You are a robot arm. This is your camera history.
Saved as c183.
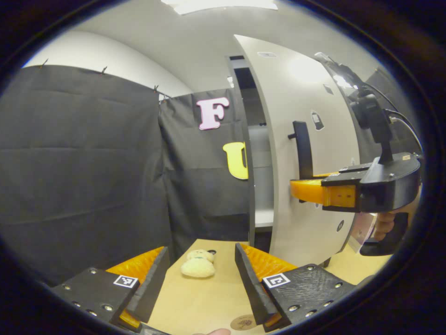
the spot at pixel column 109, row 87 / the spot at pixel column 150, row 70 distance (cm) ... 88.6
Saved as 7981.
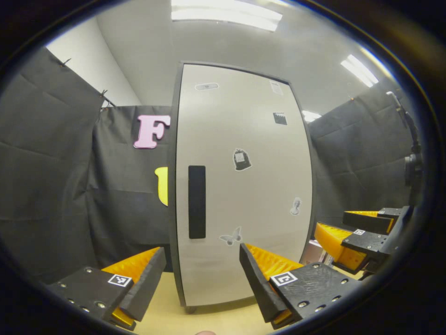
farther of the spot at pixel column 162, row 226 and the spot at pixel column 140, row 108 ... spot at pixel column 140, row 108
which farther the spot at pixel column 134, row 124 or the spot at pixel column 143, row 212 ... spot at pixel column 134, row 124
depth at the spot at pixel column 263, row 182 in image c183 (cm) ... 81.4
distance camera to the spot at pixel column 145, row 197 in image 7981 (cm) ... 79.1
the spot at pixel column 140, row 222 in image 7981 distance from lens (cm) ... 72.1
